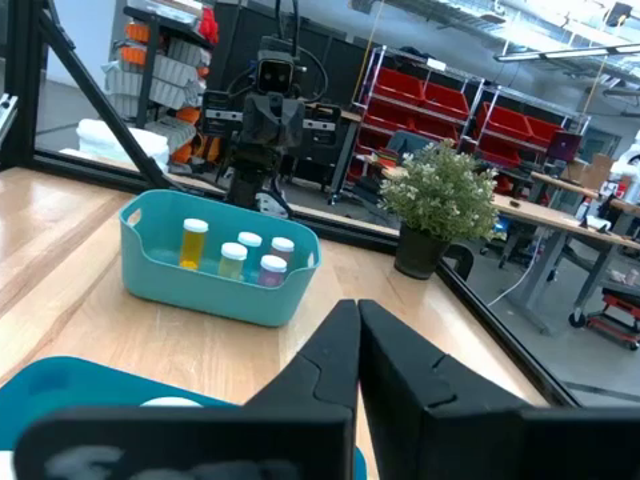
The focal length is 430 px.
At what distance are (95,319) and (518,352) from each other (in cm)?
47.7

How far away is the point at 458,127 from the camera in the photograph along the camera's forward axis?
4.59m

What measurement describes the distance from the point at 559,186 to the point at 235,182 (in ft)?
11.75

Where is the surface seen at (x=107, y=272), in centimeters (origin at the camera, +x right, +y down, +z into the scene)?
(-22.8, 3.5, 45.5)

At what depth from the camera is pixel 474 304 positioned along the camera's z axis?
649 mm

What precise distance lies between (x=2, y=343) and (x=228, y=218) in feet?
0.88

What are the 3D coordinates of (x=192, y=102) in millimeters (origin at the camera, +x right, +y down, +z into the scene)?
(-822, -888, 2758)

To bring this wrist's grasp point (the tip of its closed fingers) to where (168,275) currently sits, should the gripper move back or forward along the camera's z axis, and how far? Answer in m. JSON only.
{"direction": "forward", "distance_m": 0.295}

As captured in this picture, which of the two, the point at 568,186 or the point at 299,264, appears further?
the point at 568,186

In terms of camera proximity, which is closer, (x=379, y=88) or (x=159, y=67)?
(x=159, y=67)

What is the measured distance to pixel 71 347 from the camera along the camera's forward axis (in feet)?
1.10

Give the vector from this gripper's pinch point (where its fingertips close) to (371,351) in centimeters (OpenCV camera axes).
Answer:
(0.1, 0.2, -2.6)

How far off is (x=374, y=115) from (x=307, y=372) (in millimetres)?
4611

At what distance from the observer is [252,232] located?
1.751ft

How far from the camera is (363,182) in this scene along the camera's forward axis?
3.43 m

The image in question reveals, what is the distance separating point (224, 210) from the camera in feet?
1.73

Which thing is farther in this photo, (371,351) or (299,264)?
(299,264)

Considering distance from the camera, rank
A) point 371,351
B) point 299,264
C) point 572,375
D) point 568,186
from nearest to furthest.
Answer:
point 371,351 < point 299,264 < point 572,375 < point 568,186

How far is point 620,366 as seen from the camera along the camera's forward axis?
111.16 inches

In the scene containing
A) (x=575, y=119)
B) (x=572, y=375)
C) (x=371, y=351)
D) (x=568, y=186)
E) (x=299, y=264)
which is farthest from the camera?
(x=575, y=119)

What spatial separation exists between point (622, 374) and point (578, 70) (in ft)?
11.51

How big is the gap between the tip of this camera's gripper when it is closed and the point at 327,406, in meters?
0.05

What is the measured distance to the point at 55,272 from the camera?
0.43m

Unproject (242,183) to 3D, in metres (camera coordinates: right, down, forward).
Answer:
(-0.132, -0.095, 0.723)

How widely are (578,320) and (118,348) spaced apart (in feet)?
11.80

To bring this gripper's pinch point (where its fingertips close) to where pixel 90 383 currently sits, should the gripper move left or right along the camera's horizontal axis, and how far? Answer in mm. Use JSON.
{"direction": "left", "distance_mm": 133}

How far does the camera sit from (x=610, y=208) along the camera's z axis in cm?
303.0
